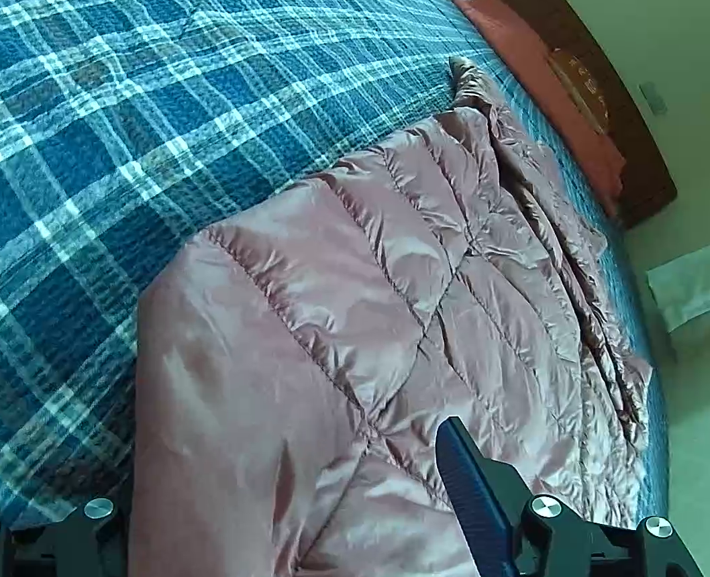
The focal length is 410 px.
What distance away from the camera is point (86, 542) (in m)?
0.054

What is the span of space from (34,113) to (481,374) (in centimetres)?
21.6

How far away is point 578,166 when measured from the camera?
1245mm

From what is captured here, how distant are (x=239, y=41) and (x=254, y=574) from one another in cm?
21.6

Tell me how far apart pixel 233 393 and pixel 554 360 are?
0.252m

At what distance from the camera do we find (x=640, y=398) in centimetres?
42.2

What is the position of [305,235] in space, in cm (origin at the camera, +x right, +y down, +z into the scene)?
(-1.7, -1.8, 14.1)

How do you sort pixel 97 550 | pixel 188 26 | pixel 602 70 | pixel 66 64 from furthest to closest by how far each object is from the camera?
pixel 602 70 > pixel 188 26 > pixel 66 64 > pixel 97 550

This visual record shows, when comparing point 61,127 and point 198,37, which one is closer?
point 61,127

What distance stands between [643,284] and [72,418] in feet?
5.826

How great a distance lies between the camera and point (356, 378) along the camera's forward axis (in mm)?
129

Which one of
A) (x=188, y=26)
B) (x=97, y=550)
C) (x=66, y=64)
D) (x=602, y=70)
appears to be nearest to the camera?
(x=97, y=550)

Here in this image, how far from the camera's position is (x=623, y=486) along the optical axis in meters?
0.343

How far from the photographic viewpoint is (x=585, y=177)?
4.195 feet

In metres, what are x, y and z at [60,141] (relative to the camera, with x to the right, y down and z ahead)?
(-0.088, -0.047, 0.098)

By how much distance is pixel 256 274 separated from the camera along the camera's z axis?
0.392 ft

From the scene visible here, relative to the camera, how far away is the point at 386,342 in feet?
0.480

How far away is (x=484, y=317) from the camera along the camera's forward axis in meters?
0.221

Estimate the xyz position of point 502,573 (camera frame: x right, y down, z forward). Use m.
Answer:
(0.030, 0.054, 0.063)

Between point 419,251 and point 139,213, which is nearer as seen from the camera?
point 139,213

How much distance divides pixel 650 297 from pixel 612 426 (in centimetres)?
123.6

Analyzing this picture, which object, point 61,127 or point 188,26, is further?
point 188,26

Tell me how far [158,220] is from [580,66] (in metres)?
1.654
